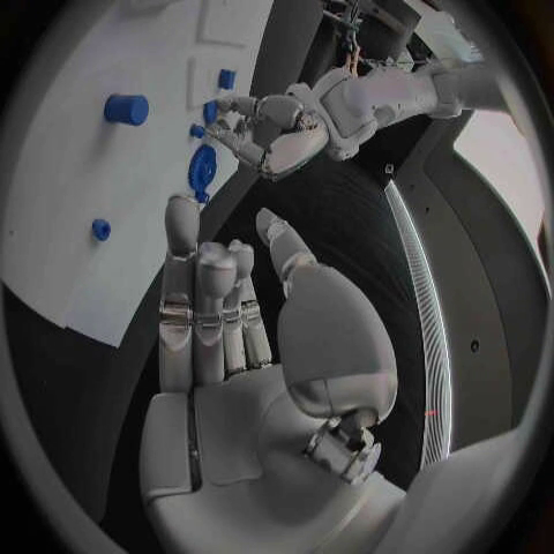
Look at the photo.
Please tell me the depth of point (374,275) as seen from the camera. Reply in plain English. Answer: Looking through the camera, point (374,275) is about 1101 mm away.
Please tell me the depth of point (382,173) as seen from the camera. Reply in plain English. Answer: Looking through the camera, point (382,173) is about 1950 mm away.
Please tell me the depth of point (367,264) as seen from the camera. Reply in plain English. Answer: Looking through the camera, point (367,264) is about 1110 mm away.
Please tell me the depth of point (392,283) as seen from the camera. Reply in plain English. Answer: Looking through the camera, point (392,283) is about 1169 mm away.
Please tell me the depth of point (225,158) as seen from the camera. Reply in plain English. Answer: Looking through the camera, point (225,158) is about 292 mm away.
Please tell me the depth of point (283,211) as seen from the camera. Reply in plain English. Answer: Looking through the camera, point (283,211) is about 1005 mm away.
